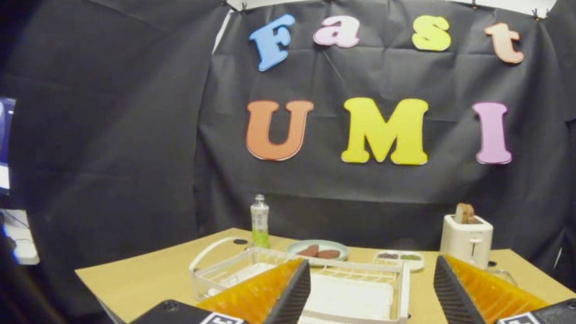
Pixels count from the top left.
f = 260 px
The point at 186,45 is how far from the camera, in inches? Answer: 43.0 in
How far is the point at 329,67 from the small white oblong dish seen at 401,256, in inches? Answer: 36.7 in
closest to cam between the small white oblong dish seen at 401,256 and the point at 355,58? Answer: the small white oblong dish seen at 401,256
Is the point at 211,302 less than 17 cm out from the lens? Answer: yes
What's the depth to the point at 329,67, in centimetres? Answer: 107.6 cm
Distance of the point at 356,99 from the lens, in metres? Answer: 1.014 m
